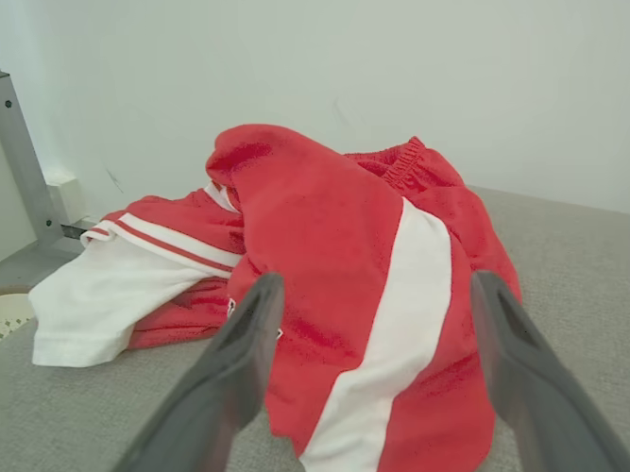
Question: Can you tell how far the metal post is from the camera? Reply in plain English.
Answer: The depth of the metal post is 0.886 m.

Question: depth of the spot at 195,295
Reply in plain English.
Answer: The spot at 195,295 has a depth from the camera of 0.290 m.

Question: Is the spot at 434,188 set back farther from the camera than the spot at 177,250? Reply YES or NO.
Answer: YES

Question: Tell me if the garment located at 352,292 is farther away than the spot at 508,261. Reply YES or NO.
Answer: NO

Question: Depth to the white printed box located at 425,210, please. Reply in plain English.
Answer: I don't see a white printed box.

